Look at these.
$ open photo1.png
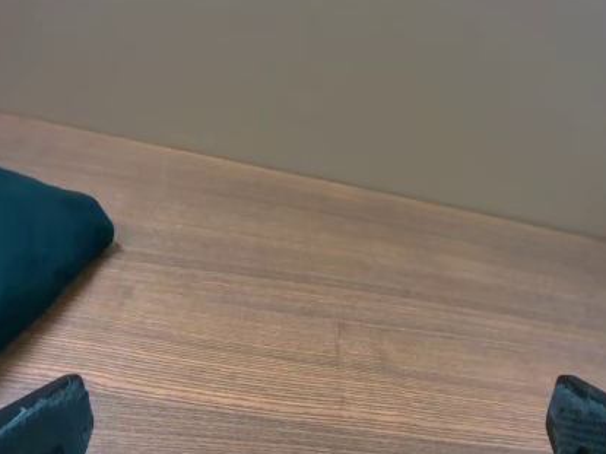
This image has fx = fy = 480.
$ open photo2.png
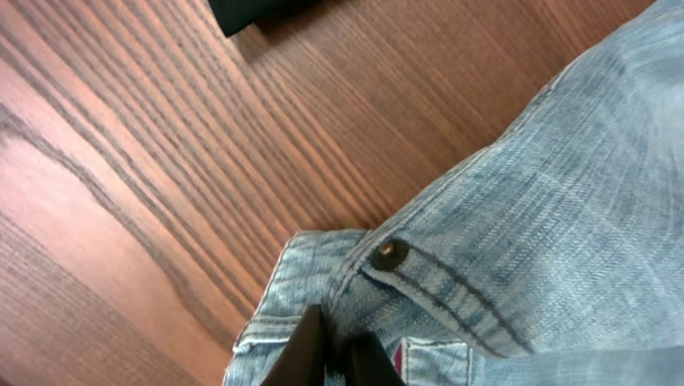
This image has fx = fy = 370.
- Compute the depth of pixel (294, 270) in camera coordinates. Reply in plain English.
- Roughly 19.0 cm from the viewpoint.
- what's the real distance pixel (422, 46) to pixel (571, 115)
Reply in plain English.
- About 8.3 cm apart.
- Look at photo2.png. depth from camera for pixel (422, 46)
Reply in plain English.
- 18.4 cm from the camera.
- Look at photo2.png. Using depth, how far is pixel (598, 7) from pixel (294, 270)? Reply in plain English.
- Somewhere around 20.7 cm.
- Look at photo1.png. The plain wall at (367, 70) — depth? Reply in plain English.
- Its depth is about 54.1 cm.
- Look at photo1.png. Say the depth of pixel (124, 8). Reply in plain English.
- 51.0 cm, roughly.
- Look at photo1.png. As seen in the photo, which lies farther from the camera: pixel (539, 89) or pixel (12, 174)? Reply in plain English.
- Pixel (539, 89) is further.
